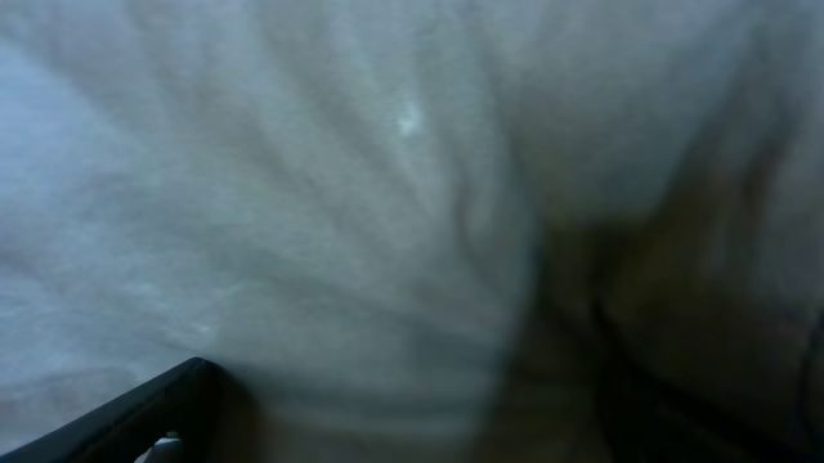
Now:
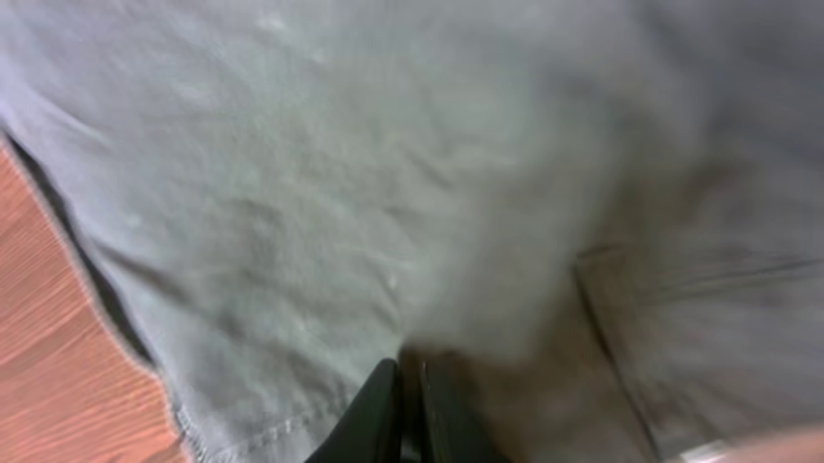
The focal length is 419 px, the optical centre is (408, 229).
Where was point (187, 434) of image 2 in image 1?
out of view
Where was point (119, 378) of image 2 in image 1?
out of view
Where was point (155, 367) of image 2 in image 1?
out of view
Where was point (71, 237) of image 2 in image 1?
out of view
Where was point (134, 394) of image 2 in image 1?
out of view
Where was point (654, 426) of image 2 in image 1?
out of view
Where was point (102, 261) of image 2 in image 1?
out of view
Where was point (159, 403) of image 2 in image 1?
out of view
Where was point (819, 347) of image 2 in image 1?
out of view
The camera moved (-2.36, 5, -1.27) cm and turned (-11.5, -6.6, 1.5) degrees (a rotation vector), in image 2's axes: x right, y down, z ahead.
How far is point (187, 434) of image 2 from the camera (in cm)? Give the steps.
Match in image 1: out of view, so can't triangulate
Depth by eye: about 25.1 cm
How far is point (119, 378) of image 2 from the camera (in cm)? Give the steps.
Match in image 1: out of view, so can't triangulate
Depth by eye: about 27.4 cm
